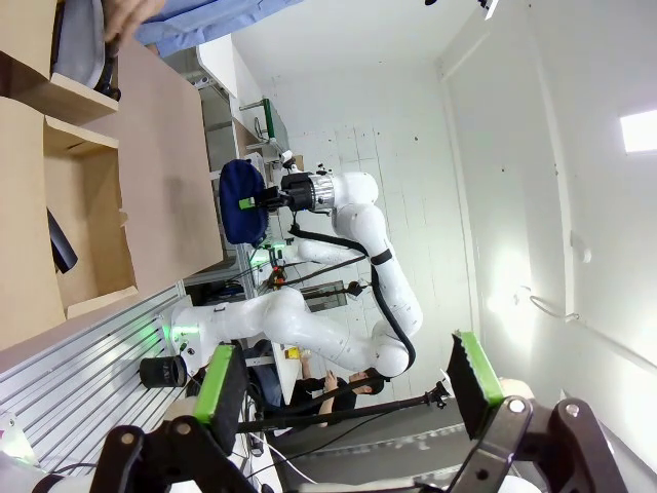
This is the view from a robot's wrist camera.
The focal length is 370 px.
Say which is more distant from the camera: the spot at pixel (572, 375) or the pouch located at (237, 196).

spot at pixel (572, 375)

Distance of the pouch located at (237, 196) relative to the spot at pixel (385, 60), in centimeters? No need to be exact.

319

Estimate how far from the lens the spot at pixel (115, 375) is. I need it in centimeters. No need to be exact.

71

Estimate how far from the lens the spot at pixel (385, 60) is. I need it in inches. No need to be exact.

133

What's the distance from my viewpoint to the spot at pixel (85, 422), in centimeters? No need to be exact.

56

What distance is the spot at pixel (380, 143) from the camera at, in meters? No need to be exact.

3.57

